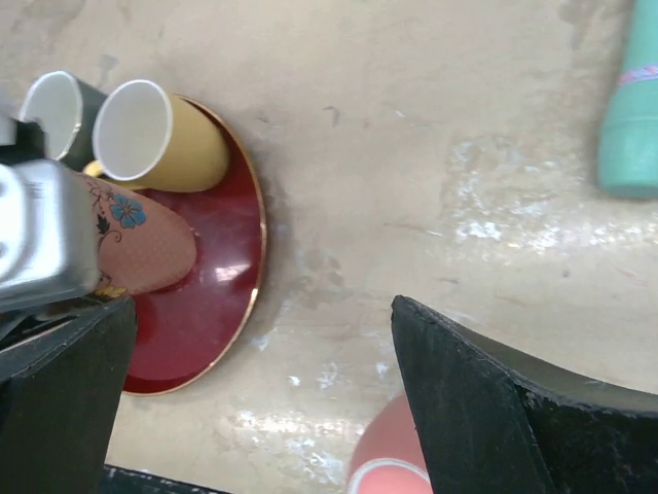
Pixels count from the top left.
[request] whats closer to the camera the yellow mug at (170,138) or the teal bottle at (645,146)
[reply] the teal bottle
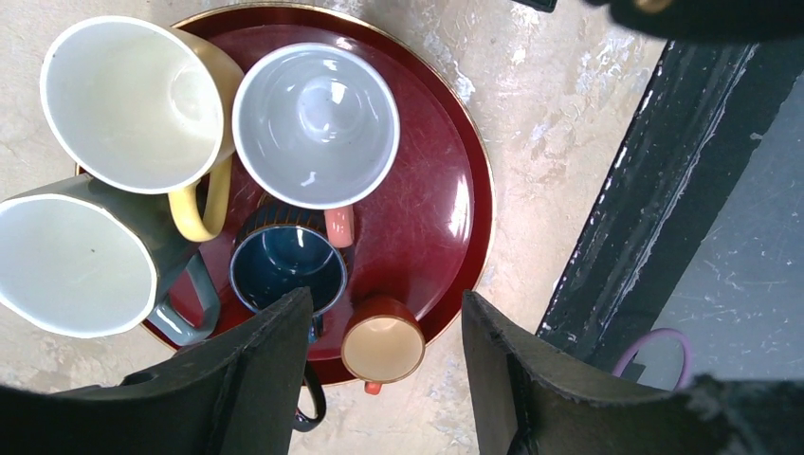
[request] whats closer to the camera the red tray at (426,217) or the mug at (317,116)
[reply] the mug
